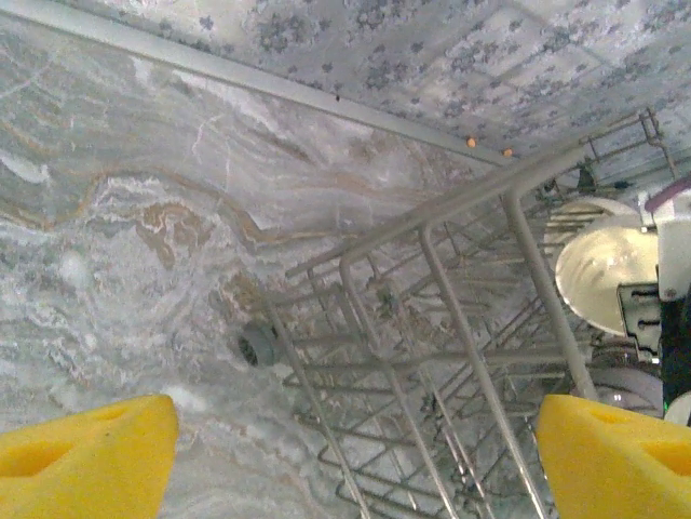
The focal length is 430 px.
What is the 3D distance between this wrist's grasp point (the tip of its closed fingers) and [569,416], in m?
0.043

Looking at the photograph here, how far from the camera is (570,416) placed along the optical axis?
8.0 centimetres

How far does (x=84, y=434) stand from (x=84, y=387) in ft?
0.737

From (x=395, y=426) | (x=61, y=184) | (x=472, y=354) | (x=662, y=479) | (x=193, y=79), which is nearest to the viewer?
(x=662, y=479)

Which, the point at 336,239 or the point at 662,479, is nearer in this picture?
the point at 662,479

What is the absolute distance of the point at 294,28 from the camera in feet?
1.172

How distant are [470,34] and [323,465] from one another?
0.392 meters

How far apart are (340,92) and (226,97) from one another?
13.8cm

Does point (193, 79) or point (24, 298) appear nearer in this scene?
point (24, 298)

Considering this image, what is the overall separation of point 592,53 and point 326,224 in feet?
1.038

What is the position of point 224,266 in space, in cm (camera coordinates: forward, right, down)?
(32.4, -9.7, 0.5)

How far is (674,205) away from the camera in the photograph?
0.871 ft

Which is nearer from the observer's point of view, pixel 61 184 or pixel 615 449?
pixel 615 449

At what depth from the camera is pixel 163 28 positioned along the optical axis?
13.51 inches

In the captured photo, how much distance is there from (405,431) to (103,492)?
1.161 feet

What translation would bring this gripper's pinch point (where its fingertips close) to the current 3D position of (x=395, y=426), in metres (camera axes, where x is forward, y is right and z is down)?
(0.291, 0.039, 0.116)

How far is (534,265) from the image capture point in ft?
0.419

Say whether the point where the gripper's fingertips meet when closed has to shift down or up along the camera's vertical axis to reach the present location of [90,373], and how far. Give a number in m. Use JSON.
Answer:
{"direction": "down", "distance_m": 0.035}

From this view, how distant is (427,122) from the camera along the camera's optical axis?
52.2 cm

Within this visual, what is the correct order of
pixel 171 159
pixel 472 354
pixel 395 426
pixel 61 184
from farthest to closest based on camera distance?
pixel 395 426
pixel 171 159
pixel 61 184
pixel 472 354

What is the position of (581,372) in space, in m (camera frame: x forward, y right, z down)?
(0.133, 0.073, 0.035)

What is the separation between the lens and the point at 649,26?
386 millimetres

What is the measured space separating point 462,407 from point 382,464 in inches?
4.13

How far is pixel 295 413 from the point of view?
0.331 metres

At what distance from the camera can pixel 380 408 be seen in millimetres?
378

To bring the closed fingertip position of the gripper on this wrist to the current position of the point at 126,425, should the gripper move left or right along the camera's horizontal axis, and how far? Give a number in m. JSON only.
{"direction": "left", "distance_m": 0.042}

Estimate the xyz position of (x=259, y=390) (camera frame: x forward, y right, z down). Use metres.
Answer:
(0.319, -0.069, 0.098)
